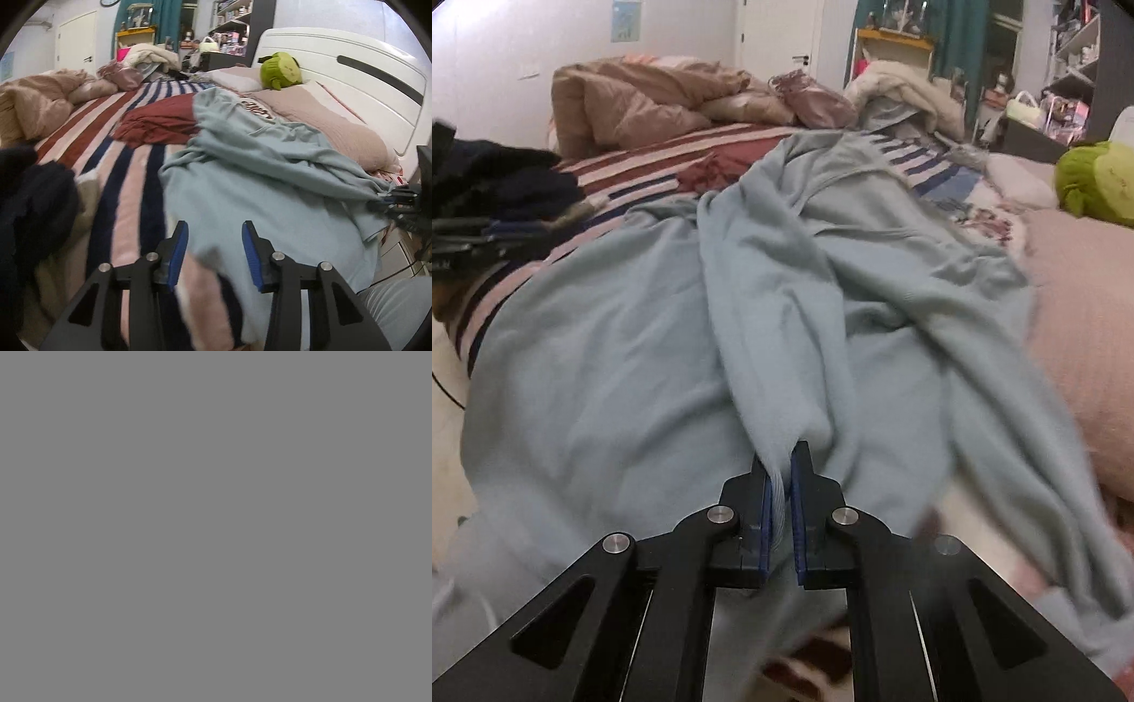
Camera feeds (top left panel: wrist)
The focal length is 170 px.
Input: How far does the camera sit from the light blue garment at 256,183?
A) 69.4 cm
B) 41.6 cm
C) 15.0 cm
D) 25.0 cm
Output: D) 25.0 cm
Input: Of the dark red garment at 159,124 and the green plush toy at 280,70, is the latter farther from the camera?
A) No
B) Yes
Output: B) Yes
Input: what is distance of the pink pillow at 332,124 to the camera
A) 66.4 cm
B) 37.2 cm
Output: B) 37.2 cm
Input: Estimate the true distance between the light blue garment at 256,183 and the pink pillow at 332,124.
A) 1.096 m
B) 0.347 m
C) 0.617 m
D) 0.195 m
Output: B) 0.347 m
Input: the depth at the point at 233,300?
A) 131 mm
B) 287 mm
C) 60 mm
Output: A) 131 mm
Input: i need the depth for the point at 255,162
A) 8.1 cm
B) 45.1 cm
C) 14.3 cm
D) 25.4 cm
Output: D) 25.4 cm
